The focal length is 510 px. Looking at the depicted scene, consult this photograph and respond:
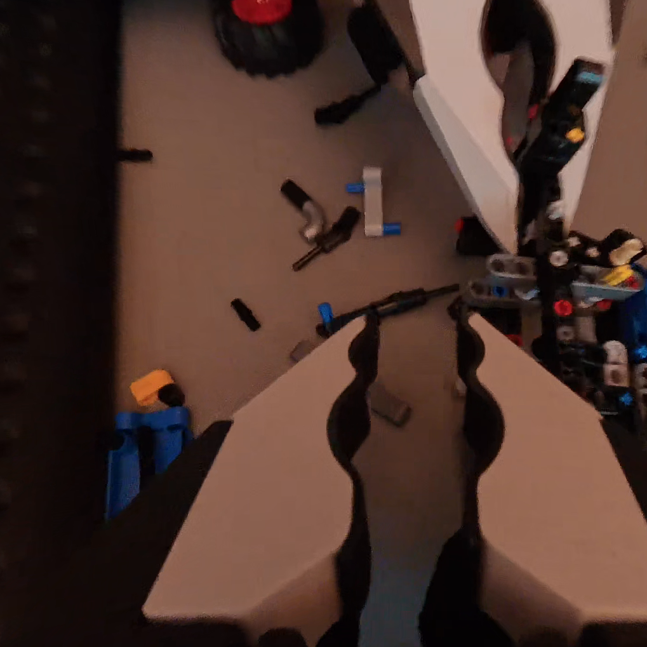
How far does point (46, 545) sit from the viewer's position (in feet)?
0.59

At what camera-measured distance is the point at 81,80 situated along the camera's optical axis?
28.6 cm

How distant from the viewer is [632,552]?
6.1 cm

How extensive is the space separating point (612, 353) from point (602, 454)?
7.7 cm

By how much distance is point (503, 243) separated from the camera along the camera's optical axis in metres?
0.17

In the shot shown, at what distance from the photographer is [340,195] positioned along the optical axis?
10.05 inches

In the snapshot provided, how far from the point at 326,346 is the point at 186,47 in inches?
10.33

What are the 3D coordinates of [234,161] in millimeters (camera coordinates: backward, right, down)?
(-274, -40, -78)

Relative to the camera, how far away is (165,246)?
256 millimetres

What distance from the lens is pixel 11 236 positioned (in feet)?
0.80

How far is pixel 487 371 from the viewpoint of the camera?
102mm

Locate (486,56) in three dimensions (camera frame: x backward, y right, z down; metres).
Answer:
(-0.197, 0.064, -0.101)

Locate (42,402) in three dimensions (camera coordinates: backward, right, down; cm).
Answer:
(-20.6, -9.8, 3.0)

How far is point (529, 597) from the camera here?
0.06 metres
